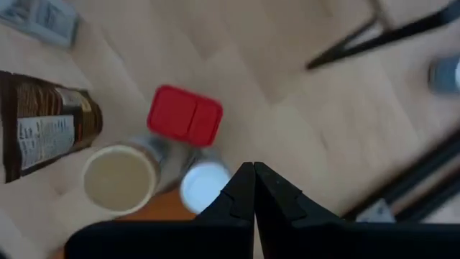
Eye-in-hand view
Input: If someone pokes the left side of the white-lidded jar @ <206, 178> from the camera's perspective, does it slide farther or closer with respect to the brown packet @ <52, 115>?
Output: farther
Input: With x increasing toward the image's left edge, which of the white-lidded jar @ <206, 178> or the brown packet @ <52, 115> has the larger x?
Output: the brown packet
